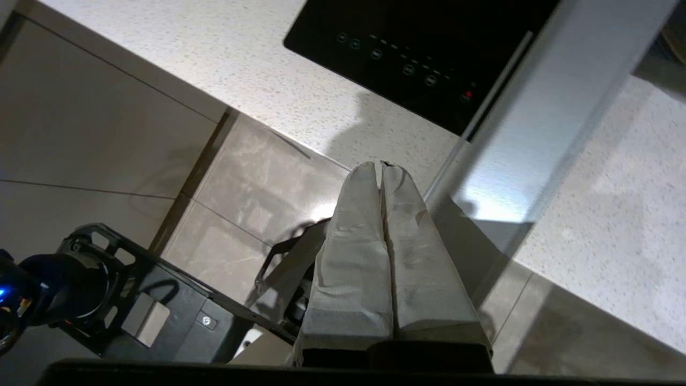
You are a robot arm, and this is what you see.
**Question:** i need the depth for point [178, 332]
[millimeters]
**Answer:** ~455 mm

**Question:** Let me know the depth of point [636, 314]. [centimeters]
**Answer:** ~36.2 cm

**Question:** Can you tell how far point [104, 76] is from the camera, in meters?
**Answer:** ~0.799 m

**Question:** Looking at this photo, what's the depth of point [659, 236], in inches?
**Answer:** ~14.3 in

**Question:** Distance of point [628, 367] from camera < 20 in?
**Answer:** no

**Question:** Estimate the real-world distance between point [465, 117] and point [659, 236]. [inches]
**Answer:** ~9.5 in

